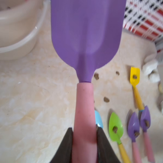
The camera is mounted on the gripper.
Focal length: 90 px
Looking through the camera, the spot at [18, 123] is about 257 millimeters away.
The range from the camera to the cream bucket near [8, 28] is 156 millimeters.
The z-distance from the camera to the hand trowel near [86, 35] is 104 millimeters.
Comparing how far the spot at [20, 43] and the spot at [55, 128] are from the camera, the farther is the spot at [55, 128].
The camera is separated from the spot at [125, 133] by 377 millimeters.
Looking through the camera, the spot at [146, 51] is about 579 millimeters away.
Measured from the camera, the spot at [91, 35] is 105 millimeters away.
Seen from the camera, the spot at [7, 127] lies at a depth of 246 millimeters.
